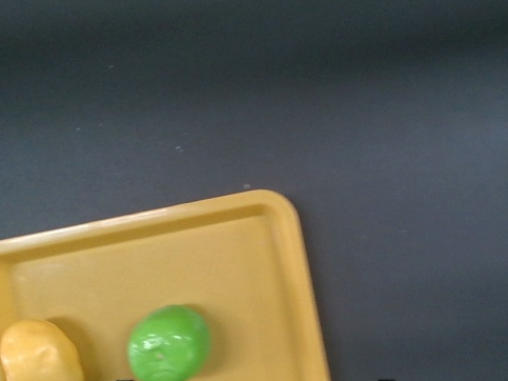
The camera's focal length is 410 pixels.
<question>Tell me the width of the apple in the real world.</question>
<answer>roughly 0.078 metres</answer>
<question>Compute the norm of the vector from the tray at [284, 313] to the potato at [39, 364].</question>
<answer>roughly 0.240 metres</answer>
